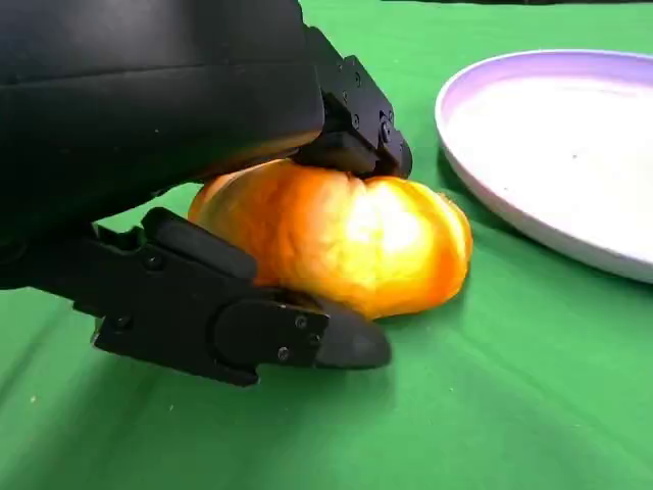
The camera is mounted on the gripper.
Give me the direct distance from the tabletop at x=490, y=409 to the bread roll at x=347, y=240. Measure in centimeters. Use a full sentence.
Answer: The distance separating the tabletop at x=490, y=409 and the bread roll at x=347, y=240 is roughly 7.0 cm.
Distance of the spot at x=212, y=68 relative to the plate at x=551, y=153, in centimeters? Use a full sentence.
Answer: The straight-line distance between the plate at x=551, y=153 and the spot at x=212, y=68 is 19.8 cm.
Is it the case that the tabletop at x=490, y=409 is closer to the camera than the plate at x=551, y=153?
Answer: yes
Is the spot at x=212, y=68 nearer to the camera than the bread roll at x=347, y=240, or the other way round? Use a full sentence.
Answer: Looking at the bread roll at x=347, y=240 and the spot at x=212, y=68, what sits nearer the lens is the spot at x=212, y=68.
the depth at the spot at x=461, y=300, in centimeters? Use a full sentence.
Answer: The z-distance from the camera to the spot at x=461, y=300 is 15.3 cm.
What is the depth value of the spot at x=144, y=442, in centimeters? Use a full sentence.
Answer: The spot at x=144, y=442 has a depth from the camera of 12.2 cm.
Which is farther from the spot the photo was taken from, the spot at x=53, y=417 or the spot at x=259, y=325? Use a full sentence.
Answer: When the spot at x=53, y=417 and the spot at x=259, y=325 are compared by camera distance, the farther is the spot at x=53, y=417.
Give the depth of the spot at x=325, y=428 relative to the camera. Measure in centimeters. Use a full sentence.
Answer: The z-distance from the camera to the spot at x=325, y=428 is 12.3 cm.
